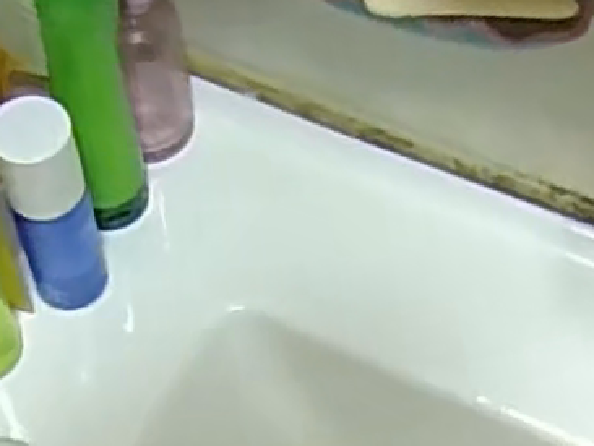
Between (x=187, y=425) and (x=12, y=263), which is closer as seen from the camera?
(x=12, y=263)

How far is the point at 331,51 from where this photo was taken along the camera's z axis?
63.0 cm

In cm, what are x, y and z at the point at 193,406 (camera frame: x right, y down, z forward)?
(-5.8, 10.3, 62.4)

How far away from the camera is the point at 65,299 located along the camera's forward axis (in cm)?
59.7

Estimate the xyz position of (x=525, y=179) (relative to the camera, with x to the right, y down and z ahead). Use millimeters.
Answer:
(127, -24, 635)

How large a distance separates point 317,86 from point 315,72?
1.0 cm

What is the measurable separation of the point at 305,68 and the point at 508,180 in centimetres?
13.1

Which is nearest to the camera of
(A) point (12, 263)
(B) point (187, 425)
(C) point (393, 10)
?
(C) point (393, 10)

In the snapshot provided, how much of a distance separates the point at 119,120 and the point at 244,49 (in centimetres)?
10.9

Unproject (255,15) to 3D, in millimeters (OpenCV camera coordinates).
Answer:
(-23, -115, 627)

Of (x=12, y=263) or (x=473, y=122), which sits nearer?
(x=12, y=263)

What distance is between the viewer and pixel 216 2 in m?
0.63

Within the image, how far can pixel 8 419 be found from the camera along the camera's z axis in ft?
2.10

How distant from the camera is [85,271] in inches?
23.04

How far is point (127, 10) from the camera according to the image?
580 mm

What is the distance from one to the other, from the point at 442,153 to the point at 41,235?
23.5cm

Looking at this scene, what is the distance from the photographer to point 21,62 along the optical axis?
0.53m

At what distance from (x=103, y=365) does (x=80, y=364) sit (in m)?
0.02

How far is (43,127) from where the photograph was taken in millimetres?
509

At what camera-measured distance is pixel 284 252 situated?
2.274 feet

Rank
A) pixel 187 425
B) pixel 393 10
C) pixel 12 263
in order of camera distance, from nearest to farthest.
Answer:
pixel 393 10 < pixel 12 263 < pixel 187 425

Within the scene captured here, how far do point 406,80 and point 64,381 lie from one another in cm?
30.3
